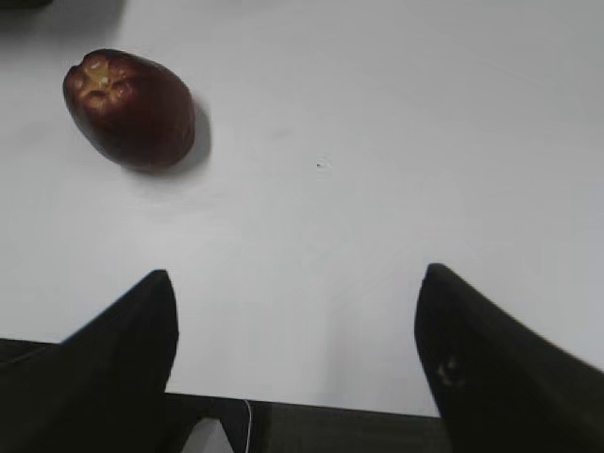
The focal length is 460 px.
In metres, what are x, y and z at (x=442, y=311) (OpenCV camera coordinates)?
(0.031, 0.023, 0.104)

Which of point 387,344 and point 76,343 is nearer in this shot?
point 76,343

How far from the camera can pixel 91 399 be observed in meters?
0.074

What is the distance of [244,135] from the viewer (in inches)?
13.29

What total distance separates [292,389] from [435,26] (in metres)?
0.281

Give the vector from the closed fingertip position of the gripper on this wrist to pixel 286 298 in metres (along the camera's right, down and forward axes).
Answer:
(-0.011, 0.036, 0.196)

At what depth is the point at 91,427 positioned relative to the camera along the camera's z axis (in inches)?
2.90

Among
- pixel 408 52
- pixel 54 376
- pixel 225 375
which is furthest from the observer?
pixel 408 52

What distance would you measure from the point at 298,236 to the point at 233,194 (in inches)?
2.18

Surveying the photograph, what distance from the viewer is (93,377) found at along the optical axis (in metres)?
0.075

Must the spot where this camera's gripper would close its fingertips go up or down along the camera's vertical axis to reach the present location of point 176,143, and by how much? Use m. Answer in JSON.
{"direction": "up", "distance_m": 0.068}

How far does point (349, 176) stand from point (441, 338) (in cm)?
23.3

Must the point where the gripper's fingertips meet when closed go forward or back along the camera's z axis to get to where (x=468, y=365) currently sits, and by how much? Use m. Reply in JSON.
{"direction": "back", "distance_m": 0.029}

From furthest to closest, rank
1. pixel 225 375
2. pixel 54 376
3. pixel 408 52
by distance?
pixel 408 52
pixel 225 375
pixel 54 376

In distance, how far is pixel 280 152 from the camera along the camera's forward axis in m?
0.336

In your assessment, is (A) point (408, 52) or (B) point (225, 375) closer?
(B) point (225, 375)

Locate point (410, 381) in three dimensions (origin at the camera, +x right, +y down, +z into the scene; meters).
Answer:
(0.070, 0.113, 0.306)

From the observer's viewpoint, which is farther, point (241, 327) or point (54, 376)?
point (241, 327)

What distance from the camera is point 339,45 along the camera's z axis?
13.75 inches

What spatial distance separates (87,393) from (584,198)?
34.7 cm

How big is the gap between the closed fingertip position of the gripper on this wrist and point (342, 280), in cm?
20.1

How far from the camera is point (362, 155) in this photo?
1.099ft

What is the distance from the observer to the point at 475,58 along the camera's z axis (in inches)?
13.67

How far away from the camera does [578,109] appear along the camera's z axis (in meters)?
0.340

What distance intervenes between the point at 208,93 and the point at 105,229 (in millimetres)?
122

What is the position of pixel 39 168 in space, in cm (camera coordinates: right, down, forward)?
(-18.8, -2.9, 33.2)

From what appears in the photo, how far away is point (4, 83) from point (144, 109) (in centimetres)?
15.0
